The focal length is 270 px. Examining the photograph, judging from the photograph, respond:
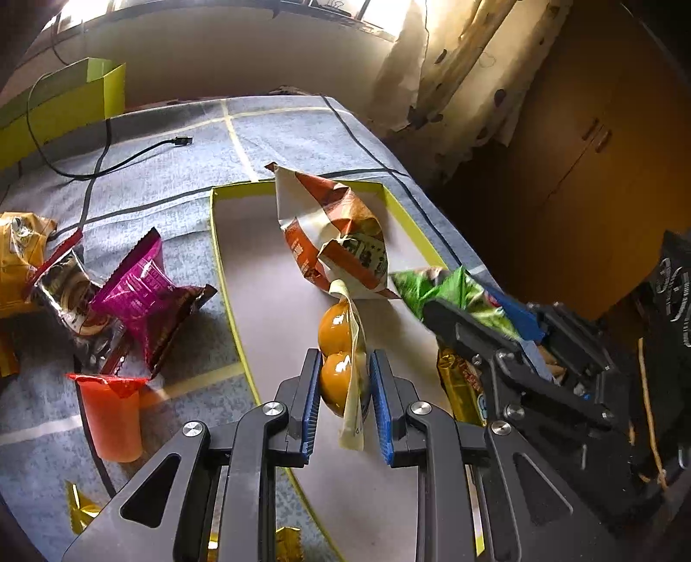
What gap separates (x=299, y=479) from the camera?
112mm

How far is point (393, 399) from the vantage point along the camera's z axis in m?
0.084

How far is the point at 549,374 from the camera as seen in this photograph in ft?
0.708

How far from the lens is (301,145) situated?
0.918 feet

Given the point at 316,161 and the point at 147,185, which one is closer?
the point at 147,185

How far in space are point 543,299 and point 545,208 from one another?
29.9cm

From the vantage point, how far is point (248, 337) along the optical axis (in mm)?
146

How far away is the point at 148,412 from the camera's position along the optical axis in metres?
0.101

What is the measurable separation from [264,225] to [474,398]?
0.617 ft

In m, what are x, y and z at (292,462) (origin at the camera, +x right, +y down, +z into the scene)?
(-0.015, 0.051, 0.066)

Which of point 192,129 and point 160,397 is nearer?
point 160,397

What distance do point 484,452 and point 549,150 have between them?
2.949 ft

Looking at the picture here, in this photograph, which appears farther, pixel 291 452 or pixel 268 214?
pixel 268 214

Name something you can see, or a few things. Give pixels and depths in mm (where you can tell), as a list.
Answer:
- orange-red cup (112, 415)
- yellow-rimmed tray (225, 268)
- brown packet (69, 298)
- magenta packet (147, 290): 109 mm
- black cable (130, 158)

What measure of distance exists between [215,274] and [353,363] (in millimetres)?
114

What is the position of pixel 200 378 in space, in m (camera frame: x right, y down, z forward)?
(-0.077, 0.047, 0.123)

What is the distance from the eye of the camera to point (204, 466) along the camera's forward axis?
5.6 centimetres

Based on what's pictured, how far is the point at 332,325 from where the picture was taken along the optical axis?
11.5cm
